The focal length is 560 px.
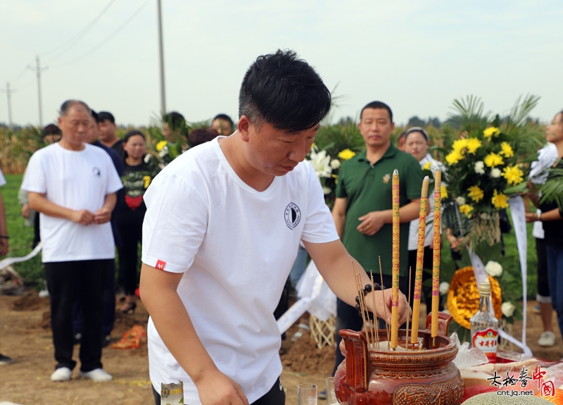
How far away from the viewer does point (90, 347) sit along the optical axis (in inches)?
170

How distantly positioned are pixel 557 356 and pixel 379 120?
8.41 ft

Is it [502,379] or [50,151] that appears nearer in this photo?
[502,379]

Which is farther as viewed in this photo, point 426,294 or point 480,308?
point 426,294

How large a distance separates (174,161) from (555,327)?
5.24 m

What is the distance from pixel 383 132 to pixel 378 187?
0.39 m

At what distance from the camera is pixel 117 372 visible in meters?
4.52

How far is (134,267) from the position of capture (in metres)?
6.05

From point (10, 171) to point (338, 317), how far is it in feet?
81.4

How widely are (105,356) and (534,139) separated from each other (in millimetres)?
3888

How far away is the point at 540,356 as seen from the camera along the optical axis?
4680mm

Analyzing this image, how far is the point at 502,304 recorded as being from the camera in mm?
3992

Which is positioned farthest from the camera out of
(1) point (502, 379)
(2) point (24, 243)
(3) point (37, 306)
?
(2) point (24, 243)

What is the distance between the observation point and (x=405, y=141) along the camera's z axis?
5.96 meters

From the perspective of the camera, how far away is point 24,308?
6504 millimetres

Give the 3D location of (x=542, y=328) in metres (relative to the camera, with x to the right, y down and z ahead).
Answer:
(2.57, 1.24, 5.54)

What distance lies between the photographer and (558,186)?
3598 millimetres

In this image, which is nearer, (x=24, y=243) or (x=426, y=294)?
(x=426, y=294)

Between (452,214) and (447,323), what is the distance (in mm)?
2900

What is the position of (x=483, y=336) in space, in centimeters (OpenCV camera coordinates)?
(72, 48, 201)

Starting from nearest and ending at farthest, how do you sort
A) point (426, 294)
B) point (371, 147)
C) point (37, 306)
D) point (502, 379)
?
1. point (502, 379)
2. point (371, 147)
3. point (426, 294)
4. point (37, 306)

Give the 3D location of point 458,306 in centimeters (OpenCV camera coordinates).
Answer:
(110, 65, 349)

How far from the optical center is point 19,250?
8.73 m
